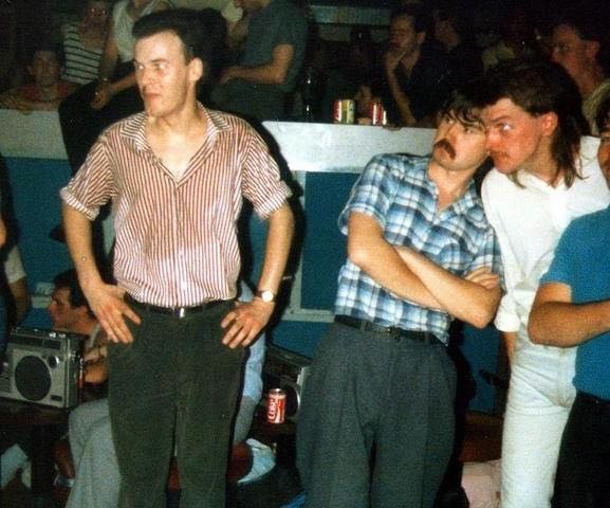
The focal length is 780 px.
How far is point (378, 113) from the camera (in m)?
4.441
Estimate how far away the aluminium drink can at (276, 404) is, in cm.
370.5
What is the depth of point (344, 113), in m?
4.305
